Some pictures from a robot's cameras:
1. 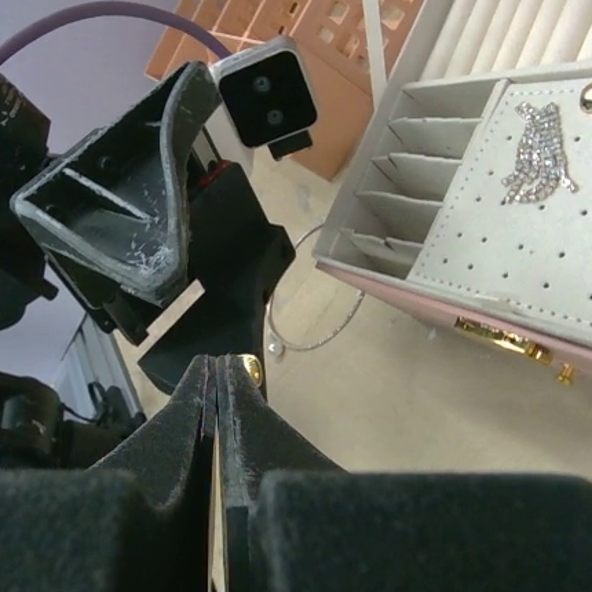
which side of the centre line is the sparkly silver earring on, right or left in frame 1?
right
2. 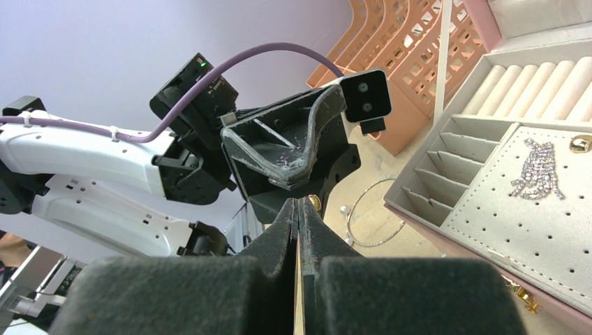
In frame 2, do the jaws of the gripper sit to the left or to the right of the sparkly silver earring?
left
